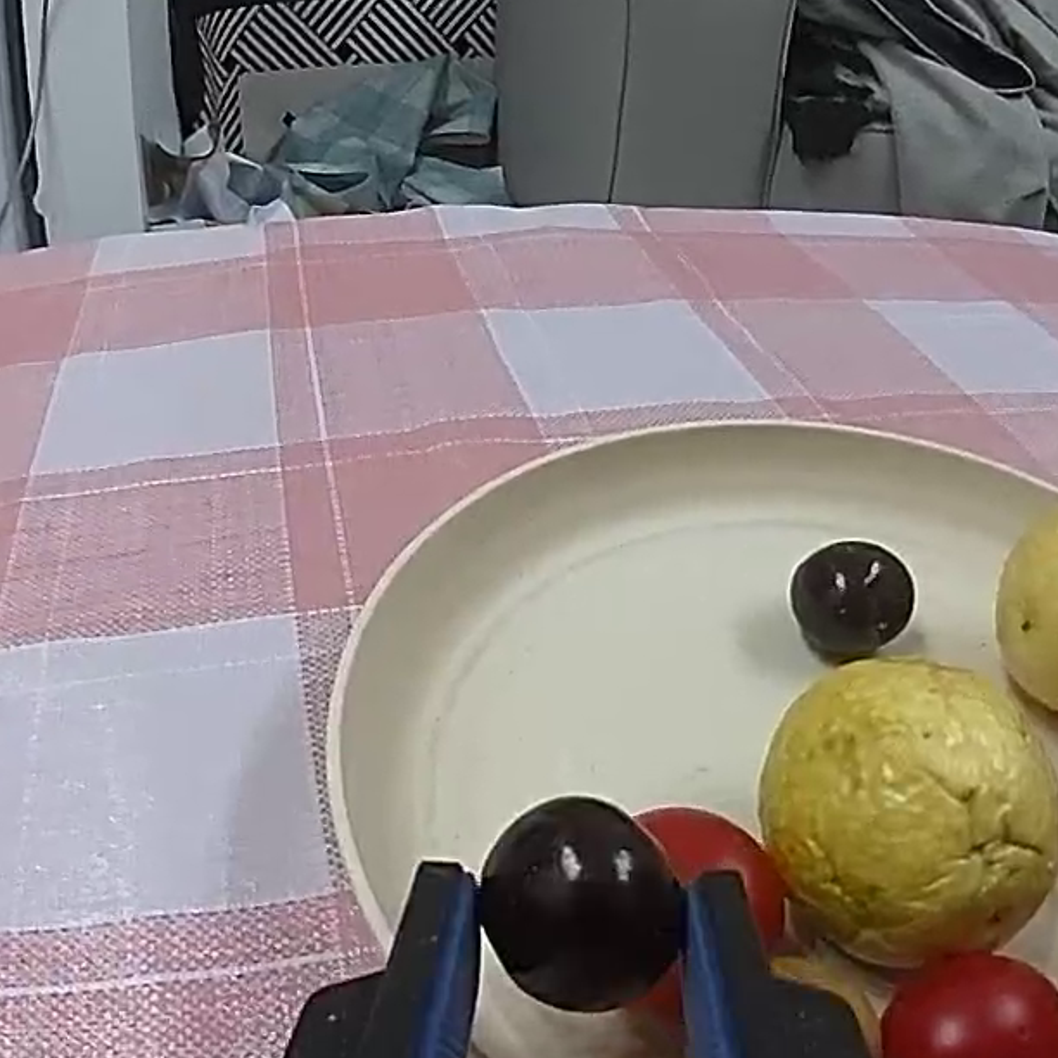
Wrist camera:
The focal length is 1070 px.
Seen from the camera, the dark round fruit at pixel (585, 908) lies at a depth of 11.4 centimetres.
To grasp the dark round fruit at pixel (585, 908), the gripper must open about 2.5 centimetres.
From the lens, the cream plate at pixel (585, 626) is about 22.3 centimetres away.
